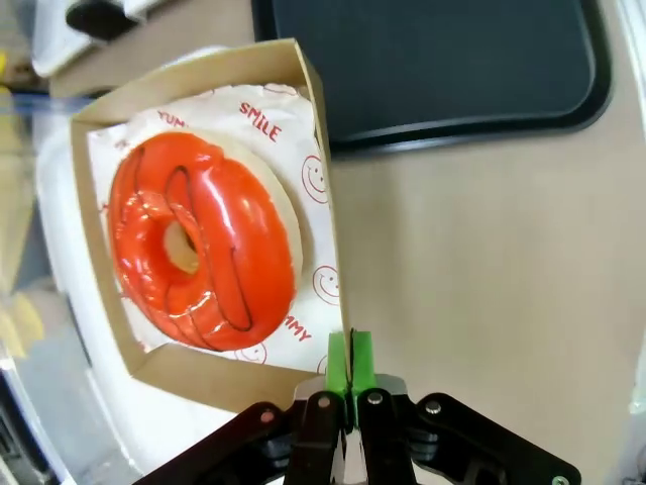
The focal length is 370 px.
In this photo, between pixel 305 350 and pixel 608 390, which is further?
pixel 608 390

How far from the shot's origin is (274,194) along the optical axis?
0.399ft

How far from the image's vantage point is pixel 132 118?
0.15 meters

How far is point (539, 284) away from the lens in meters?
0.24

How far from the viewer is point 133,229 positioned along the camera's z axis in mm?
136

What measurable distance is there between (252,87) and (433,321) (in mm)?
216

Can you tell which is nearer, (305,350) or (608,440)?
(305,350)

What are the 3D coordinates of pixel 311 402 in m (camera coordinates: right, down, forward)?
(-0.003, 0.045, 0.100)

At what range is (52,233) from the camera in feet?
1.15

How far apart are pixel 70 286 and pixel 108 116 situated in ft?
1.03

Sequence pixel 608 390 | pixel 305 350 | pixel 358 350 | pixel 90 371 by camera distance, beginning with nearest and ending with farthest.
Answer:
pixel 358 350
pixel 305 350
pixel 608 390
pixel 90 371

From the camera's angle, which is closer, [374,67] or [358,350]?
[358,350]

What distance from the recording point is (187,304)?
0.438 ft

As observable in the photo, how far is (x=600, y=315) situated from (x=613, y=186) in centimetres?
10.3

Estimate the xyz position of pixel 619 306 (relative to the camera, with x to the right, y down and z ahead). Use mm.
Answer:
(240, 48, 225)

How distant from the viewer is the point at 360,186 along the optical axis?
0.27 metres

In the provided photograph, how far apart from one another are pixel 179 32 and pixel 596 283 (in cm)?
41.4

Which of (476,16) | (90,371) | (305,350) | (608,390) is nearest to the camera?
(305,350)

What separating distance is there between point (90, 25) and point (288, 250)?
331mm

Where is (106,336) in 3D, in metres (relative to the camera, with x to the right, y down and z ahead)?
(-0.261, 0.107, 0.379)

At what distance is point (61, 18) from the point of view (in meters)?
0.31

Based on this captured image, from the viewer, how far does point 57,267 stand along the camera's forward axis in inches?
13.96

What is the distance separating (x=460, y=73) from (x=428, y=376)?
0.776 ft
